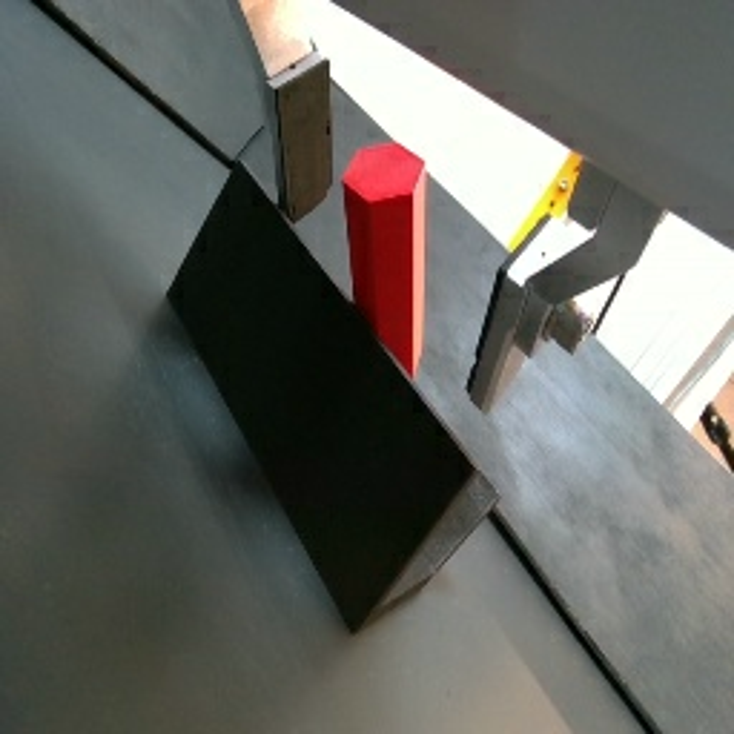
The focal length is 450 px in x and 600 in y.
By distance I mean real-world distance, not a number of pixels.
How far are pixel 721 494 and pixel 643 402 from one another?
76mm

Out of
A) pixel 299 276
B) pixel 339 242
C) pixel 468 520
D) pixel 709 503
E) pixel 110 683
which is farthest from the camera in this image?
pixel 339 242

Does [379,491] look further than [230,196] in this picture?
No

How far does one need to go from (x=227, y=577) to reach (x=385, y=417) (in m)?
0.051

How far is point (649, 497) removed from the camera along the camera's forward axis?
35.0 centimetres

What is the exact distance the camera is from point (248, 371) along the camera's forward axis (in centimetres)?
15.0

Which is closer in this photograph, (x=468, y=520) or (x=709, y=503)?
(x=468, y=520)

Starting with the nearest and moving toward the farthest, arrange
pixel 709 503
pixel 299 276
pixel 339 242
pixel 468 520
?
pixel 299 276, pixel 468 520, pixel 709 503, pixel 339 242

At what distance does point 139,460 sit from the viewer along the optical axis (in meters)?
0.105

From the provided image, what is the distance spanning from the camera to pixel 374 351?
130 millimetres

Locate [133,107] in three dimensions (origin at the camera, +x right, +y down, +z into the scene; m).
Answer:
(-0.172, -0.151, 0.341)

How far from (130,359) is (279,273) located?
5.0cm

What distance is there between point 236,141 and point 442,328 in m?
0.277

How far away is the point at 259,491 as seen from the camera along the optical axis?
0.134 m

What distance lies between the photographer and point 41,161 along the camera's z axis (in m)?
0.167

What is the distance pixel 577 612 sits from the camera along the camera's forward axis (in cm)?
30.1

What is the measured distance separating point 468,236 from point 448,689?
395mm

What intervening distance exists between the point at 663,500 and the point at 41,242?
1.357 feet

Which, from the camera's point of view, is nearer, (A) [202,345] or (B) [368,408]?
(B) [368,408]

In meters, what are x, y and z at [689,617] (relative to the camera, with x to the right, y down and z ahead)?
(0.229, 0.128, 0.307)

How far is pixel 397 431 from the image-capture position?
124 mm

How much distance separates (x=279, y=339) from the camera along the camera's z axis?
0.146 m

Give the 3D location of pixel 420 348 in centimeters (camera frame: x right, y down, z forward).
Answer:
(2.1, -0.6, 15.2)
